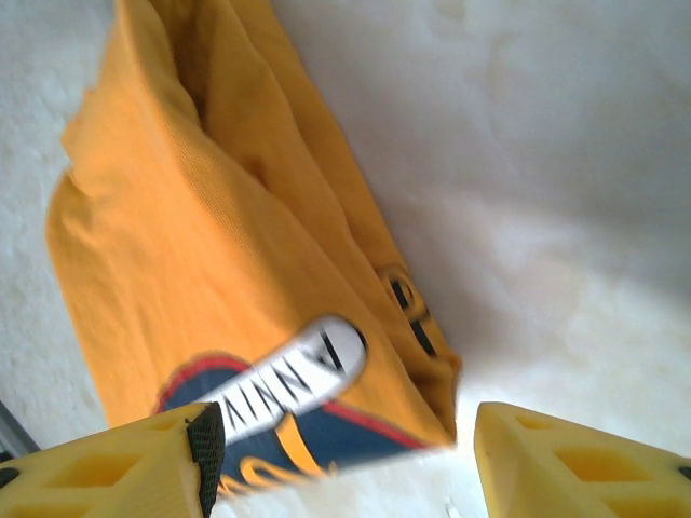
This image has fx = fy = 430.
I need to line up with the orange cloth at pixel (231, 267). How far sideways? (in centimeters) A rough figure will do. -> 3 centimeters left.
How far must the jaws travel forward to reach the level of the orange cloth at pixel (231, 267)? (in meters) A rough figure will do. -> Around 0.04 meters to go.
